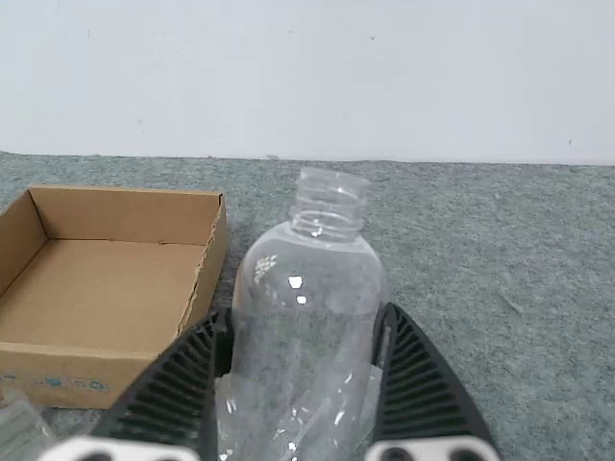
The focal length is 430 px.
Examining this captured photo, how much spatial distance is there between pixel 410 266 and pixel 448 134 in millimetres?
195

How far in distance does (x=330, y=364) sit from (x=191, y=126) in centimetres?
40.7

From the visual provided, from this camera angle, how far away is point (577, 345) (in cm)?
30.2

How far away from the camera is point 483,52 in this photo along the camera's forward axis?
42.9cm

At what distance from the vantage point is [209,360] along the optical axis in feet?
0.337

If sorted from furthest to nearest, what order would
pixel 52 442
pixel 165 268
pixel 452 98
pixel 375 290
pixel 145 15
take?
pixel 452 98 → pixel 145 15 → pixel 165 268 → pixel 52 442 → pixel 375 290

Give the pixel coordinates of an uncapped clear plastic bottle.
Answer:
[307,279]

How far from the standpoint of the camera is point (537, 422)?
0.257 meters

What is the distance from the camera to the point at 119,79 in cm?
44.3

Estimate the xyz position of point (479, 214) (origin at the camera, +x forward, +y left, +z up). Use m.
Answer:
(0.422, -0.159, 0.016)

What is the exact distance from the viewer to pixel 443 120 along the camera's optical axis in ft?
1.547

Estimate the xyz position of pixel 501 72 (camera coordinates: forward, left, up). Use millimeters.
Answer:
(440, -187, 161)

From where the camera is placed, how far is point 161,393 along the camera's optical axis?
3.48 inches

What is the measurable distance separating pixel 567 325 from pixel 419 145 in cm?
24.8

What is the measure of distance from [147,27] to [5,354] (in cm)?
32.0

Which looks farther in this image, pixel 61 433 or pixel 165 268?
pixel 165 268

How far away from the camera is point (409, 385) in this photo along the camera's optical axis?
9.5cm

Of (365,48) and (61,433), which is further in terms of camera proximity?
(365,48)
